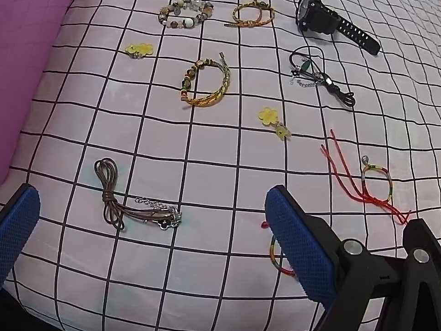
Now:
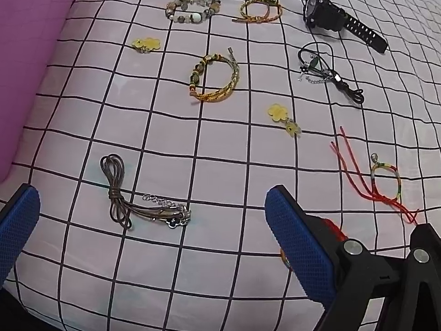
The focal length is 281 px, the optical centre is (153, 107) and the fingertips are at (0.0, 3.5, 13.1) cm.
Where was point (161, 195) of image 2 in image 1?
[153, 197]
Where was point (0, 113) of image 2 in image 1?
out of view
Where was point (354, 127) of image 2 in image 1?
[344, 130]
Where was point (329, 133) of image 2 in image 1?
[320, 136]
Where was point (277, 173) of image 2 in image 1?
[266, 176]
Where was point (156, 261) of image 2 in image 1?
[148, 261]
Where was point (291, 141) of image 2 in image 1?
[280, 144]
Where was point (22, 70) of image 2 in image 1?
[18, 77]
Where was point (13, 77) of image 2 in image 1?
[9, 84]
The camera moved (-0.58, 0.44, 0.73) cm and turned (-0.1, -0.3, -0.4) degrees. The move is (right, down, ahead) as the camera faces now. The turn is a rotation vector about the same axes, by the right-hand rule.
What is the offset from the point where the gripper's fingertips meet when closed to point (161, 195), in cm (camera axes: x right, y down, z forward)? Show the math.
Same point in image 1: (153, 197)
Lens distortion: small
With the camera's turn undone = (153, 197) rotated by (0.1, 0.3, 0.4) degrees = (154, 196)
Disparity in x = 154 - 161 = -7 px, too small to triangulate
Depth by eye ≈ 22.8 cm
Right of the camera ≈ 0.7 cm
Down from the camera ≈ 7.4 cm
From the fingertips = (right, down, depth) - fingertips = (0.7, 7.4, 22.8) - (0.0, 3.5, 13.1) = (0.7, 3.9, 9.7) cm
Between the fingers? no
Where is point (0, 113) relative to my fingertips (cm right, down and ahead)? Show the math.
Same point in image 1: out of view, so can't triangulate
Depth by eye ≈ 21.3 cm
Right of the camera ≈ -13.0 cm
Down from the camera ≈ 0.5 cm
From the fingertips = (right, down, depth) - fingertips = (-13.0, 0.5, 21.3) - (0.0, 3.5, 13.1) = (-13.0, -3.0, 8.2) cm
Between the fingers? no
